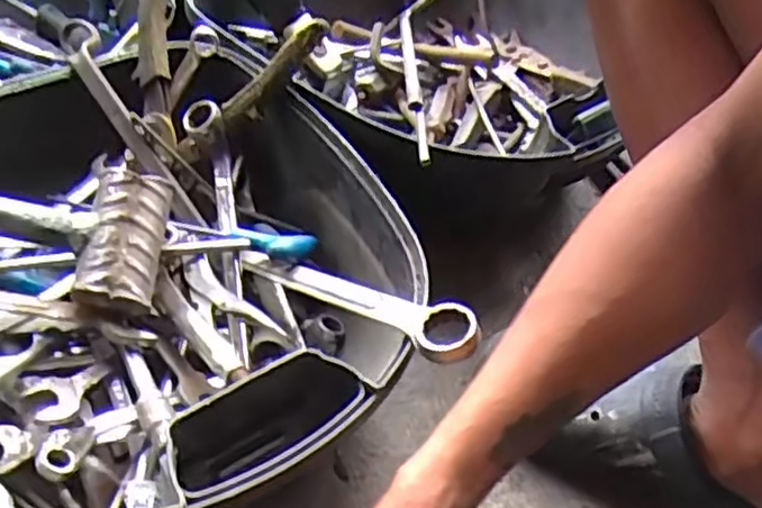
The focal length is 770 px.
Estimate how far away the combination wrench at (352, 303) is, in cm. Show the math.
Edge pixels: (243, 268), (480, 327)
True span across the line of sight ≈ 15.2 cm
Span in the image = √((480 - 243)² + (327 - 268)²) = 244 px
Depth = focal length · true span / span in the image = 770 · 15.2 / 244 = 48.0 cm
